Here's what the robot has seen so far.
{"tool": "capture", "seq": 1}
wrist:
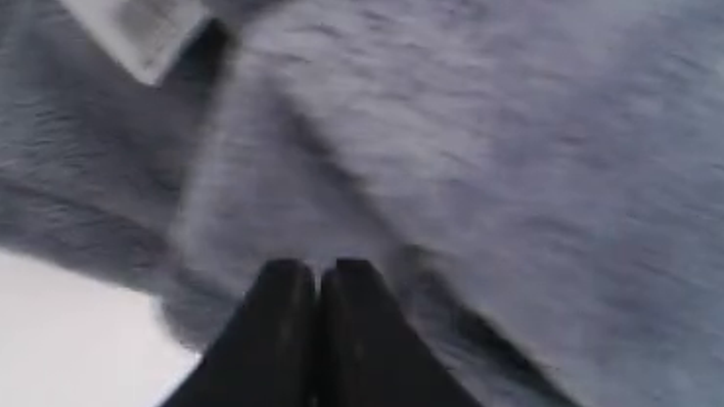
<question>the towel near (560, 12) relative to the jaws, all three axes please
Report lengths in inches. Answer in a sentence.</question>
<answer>Go 1.2 inches to the right, 1.7 inches up and 0.6 inches forward.</answer>
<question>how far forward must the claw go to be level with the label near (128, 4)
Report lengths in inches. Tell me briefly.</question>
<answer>4.8 inches from the fingertips.</answer>
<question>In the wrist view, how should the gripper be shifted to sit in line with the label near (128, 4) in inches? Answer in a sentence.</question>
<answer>Jog 1.6 inches to the left and 0.7 inches up.</answer>
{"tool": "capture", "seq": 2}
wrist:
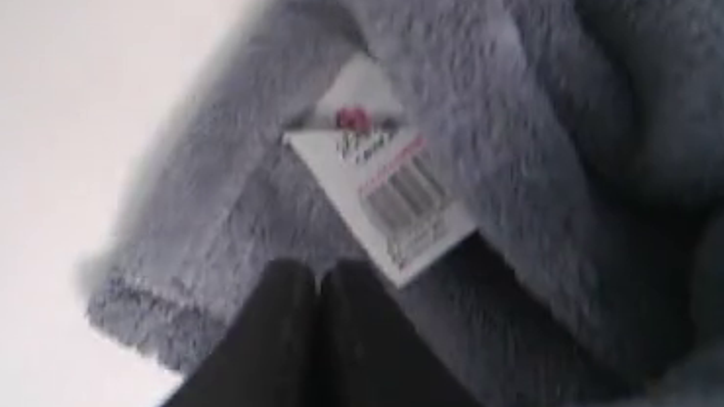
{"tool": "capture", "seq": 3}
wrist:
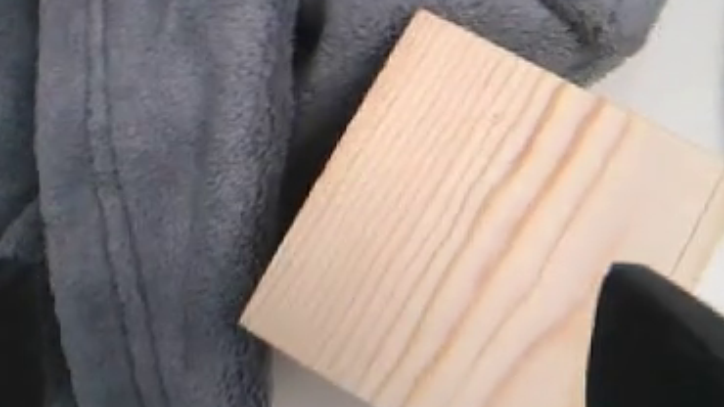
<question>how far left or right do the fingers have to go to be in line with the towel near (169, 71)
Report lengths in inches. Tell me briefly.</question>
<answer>Should be 1.4 inches to the left.</answer>
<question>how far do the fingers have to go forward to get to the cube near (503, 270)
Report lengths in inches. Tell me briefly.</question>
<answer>Roughly 3.1 inches ahead of the tips.</answer>
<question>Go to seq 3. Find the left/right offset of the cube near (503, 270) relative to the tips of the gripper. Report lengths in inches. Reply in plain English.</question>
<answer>1.6 inches to the right to line up with the cube near (503, 270).</answer>
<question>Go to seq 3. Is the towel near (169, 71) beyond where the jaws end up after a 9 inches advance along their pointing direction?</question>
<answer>nope</answer>
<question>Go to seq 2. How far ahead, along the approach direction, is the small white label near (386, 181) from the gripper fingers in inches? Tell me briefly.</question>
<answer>Approx. 3.3 inches.</answer>
